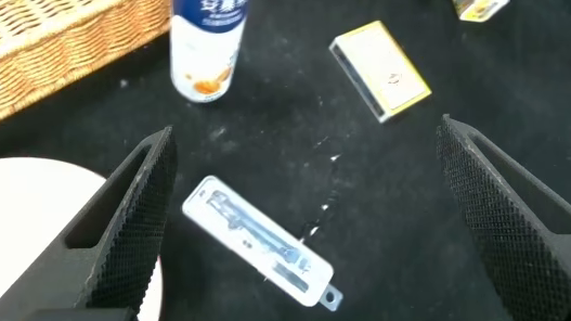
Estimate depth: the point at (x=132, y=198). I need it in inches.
About 3.3 in.
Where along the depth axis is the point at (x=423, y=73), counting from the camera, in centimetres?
Maybe 38.8 cm.
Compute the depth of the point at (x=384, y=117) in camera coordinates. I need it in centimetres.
Around 34.4 cm.
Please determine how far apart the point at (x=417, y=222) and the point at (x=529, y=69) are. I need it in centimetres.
approx 27.6 cm
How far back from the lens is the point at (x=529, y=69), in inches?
Close to 17.3 in.
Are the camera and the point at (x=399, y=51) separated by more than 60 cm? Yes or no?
No
